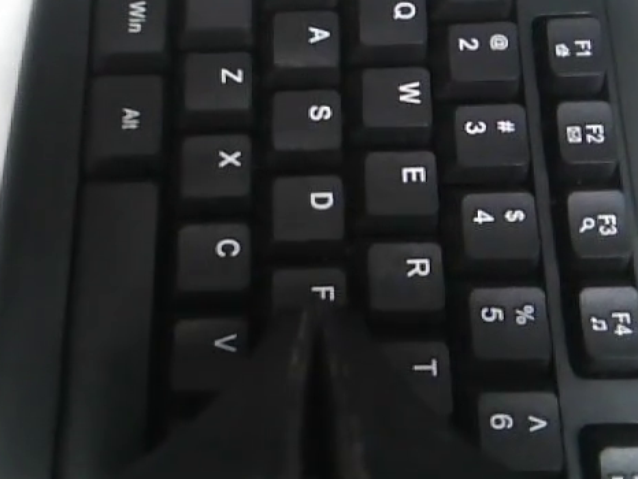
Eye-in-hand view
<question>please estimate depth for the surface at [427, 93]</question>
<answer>14.0 cm</answer>
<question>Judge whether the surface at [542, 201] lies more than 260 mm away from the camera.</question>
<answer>no</answer>
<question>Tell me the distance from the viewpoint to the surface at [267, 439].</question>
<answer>7.4 cm</answer>
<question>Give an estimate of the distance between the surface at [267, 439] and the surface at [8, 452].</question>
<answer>8.1 cm</answer>
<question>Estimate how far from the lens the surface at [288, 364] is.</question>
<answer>9.4 cm</answer>
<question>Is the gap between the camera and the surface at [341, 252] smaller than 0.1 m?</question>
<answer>no</answer>
